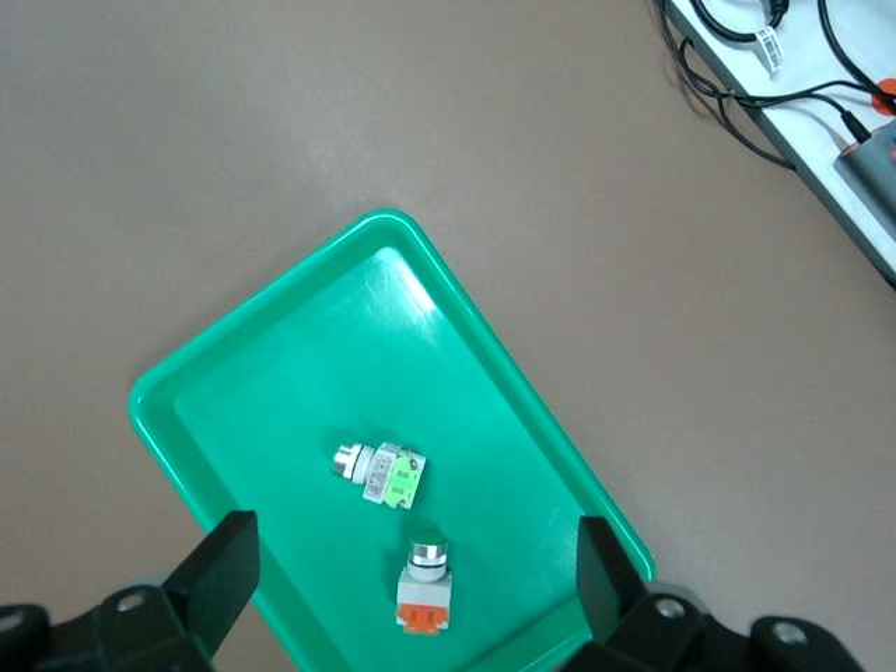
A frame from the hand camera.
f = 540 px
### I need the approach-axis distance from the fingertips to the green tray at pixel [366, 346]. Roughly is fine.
about 25 centimeters

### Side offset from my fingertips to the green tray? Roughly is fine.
left: 5 centimeters

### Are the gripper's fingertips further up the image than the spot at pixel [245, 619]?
yes

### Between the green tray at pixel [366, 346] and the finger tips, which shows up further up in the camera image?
the green tray at pixel [366, 346]

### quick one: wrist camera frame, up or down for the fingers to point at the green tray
up

